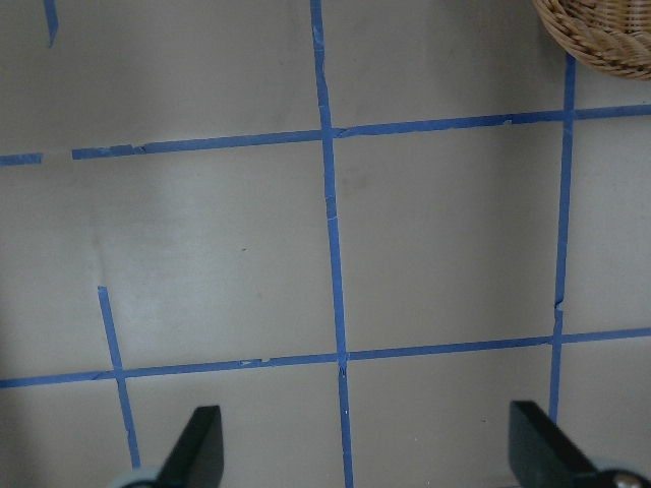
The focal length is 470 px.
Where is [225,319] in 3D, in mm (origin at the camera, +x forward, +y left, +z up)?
(506, 109, -81)

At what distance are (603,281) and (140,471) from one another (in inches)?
22.14

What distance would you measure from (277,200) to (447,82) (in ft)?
0.654

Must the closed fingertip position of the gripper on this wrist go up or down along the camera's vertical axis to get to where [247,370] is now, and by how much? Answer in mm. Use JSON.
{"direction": "down", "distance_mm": 82}

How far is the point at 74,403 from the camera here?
52.8cm

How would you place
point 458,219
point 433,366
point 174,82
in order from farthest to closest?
point 433,366
point 458,219
point 174,82

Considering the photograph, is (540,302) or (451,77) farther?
(540,302)

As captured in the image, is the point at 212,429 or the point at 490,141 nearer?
the point at 212,429

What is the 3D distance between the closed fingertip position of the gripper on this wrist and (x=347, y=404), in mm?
394

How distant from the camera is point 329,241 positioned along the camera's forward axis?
19.16 inches

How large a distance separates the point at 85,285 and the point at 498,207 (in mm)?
434

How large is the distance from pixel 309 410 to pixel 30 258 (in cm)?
33.8

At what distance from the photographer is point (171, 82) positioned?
446 millimetres

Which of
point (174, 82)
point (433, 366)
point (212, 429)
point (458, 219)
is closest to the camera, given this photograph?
point (212, 429)

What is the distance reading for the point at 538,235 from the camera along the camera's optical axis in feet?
1.606

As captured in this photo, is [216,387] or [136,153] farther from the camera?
[216,387]

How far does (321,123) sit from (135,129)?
7.07 inches

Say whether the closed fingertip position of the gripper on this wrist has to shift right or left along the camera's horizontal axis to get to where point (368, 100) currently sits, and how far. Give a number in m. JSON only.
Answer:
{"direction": "right", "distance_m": 0.028}

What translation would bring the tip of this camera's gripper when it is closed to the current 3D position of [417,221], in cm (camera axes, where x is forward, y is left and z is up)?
(32.3, -8.0, 8.1)

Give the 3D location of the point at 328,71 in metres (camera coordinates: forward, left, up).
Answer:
(0.446, 0.000, 0.163)

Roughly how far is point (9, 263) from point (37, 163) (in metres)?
0.112

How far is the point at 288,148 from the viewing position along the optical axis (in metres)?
0.463

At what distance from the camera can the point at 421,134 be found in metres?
0.462

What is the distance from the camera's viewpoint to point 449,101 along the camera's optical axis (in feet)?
1.492

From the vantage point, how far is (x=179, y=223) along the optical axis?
0.479m

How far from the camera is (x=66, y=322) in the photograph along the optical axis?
504mm

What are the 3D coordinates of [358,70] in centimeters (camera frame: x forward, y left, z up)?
(44.6, -2.9, 16.4)
